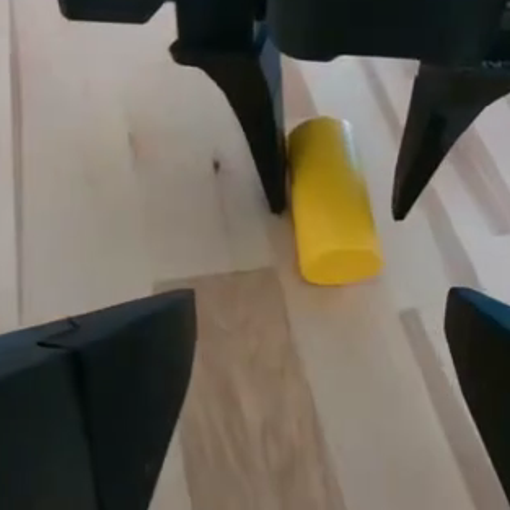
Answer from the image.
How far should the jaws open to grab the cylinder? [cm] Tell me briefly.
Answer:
Something like 3.0 centimeters.
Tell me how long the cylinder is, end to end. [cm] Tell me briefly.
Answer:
Approximately 6.9 centimeters.
